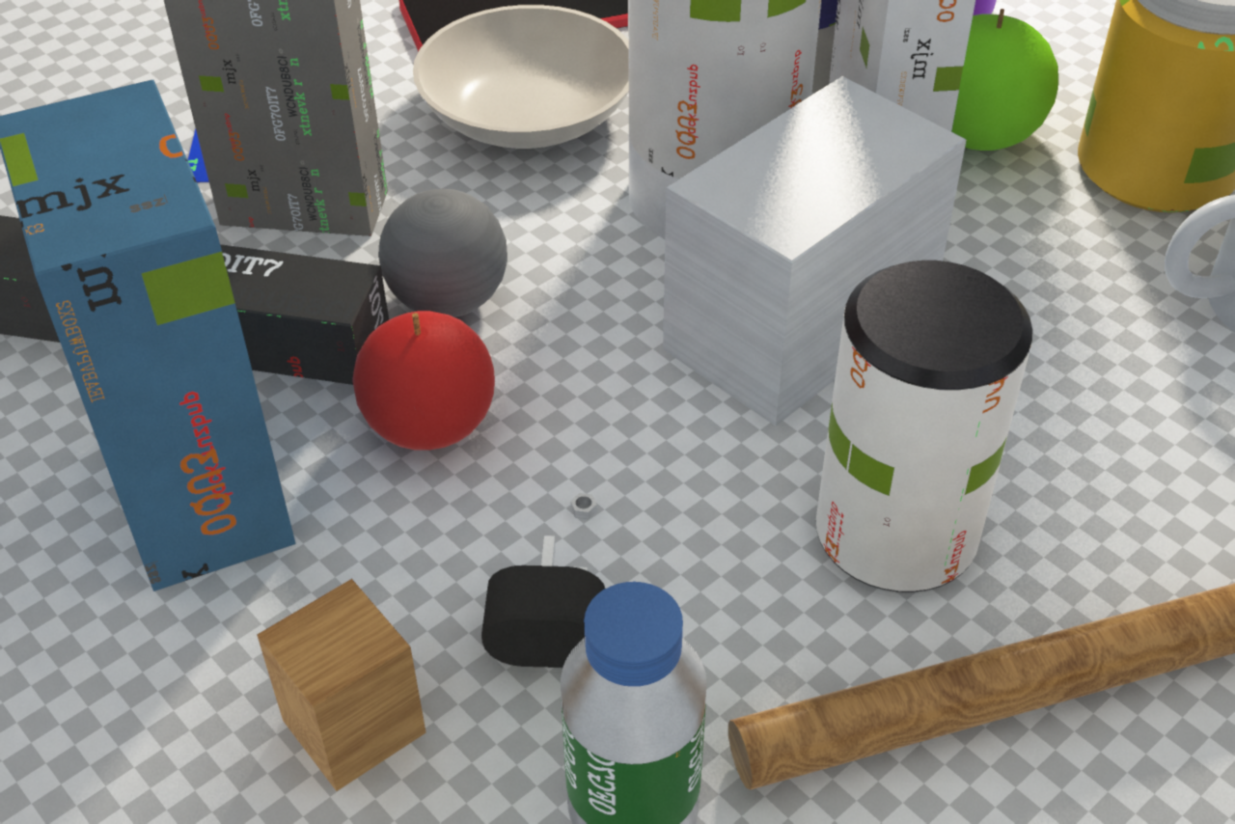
- Compute the depth of the block at (343, 683) in camera coordinates. Give it in inches. Number only.
= 20
- Compute the depth of the can at (919, 422) in camera coordinates. Give it in inches. Number only.
= 21
- Compute the depth of the box at (148, 327) in camera coordinates. Give it in inches. Number only.
= 20
